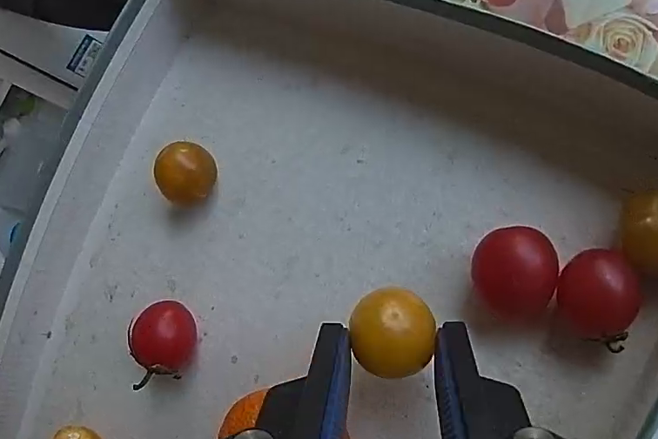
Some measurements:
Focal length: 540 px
[INFO] range the yellow cherry tomato located at column 390, row 325 to the red tomato located at column 515, row 266: 1.3 inches.
[INFO] breadth of the red tomato located at column 515, row 266: 0.8 inches.
[INFO] viewer distance to the red tomato located at column 515, row 266: 4.9 inches.
[INFO] the yellow cherry tomato located at column 390, row 325 depth estimate: 4.8 inches.
